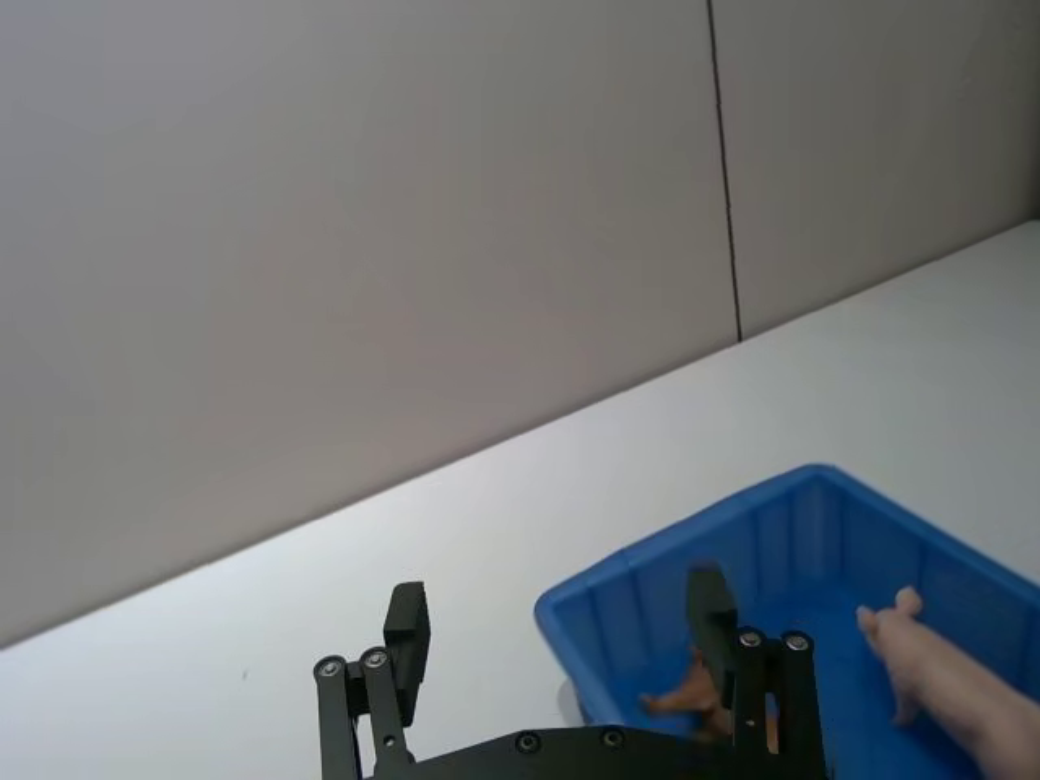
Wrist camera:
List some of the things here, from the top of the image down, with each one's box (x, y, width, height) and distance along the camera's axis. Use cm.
1. blue plastic basket: [535, 466, 505, 314], 34.6 cm
2. pink toy pig: [856, 587, 184, 193], 22.5 cm
3. brown toy animal: [640, 650, 138, 102], 27.5 cm

